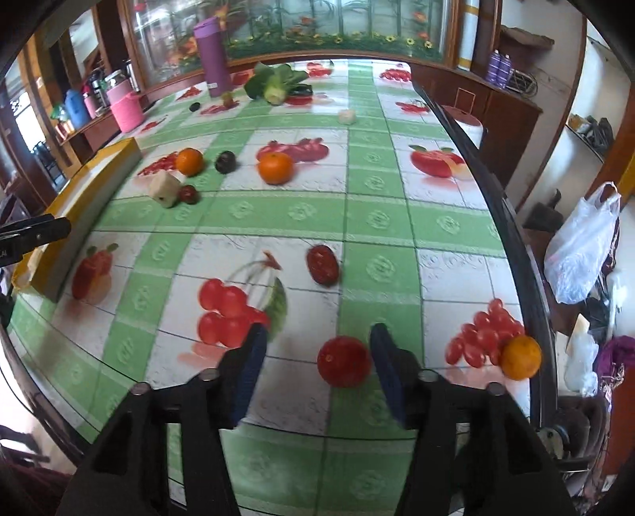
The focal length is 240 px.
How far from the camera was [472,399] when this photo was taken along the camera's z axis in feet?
0.204

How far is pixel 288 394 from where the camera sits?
0.429 ft

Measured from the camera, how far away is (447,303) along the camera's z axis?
0.156m

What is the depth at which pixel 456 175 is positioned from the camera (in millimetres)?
236

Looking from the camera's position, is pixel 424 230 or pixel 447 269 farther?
pixel 424 230

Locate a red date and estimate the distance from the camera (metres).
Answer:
(322,264), 0.160 metres

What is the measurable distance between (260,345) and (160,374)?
0.099 meters

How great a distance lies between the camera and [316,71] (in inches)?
17.99

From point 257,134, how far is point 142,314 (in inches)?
10.65

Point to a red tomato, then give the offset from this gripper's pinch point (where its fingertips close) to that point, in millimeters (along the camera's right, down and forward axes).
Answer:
[343,360], offset (14, 13, -11)

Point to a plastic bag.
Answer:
(584,254)

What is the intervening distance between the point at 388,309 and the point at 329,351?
2.24 inches

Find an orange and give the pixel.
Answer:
[521,356]

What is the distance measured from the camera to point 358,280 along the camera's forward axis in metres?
0.170

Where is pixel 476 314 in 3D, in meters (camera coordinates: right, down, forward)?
(0.118, 0.036, 0.149)

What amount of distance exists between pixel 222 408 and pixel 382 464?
0.106 m

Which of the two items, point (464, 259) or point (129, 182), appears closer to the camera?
point (464, 259)

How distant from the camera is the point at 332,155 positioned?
0.259m

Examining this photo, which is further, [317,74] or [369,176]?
[317,74]

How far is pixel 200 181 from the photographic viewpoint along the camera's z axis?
0.249 m

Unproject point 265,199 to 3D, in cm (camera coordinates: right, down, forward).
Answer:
(-4.7, -6.2, 22.2)
